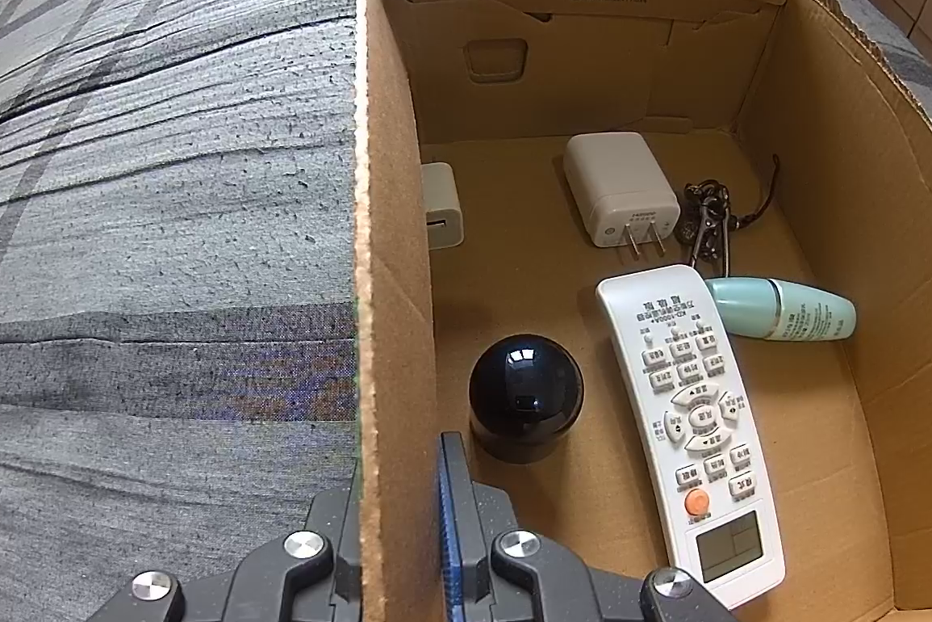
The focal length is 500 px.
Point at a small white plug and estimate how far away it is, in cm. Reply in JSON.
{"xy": [440, 204], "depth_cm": 20.2}
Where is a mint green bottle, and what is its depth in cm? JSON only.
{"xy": [781, 309], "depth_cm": 16.3}
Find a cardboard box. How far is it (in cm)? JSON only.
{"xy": [384, 263], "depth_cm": 9.7}
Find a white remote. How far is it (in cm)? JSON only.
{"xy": [690, 423], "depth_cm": 15.3}
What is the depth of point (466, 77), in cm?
21.9
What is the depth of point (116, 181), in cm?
27.8
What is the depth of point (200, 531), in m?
0.171
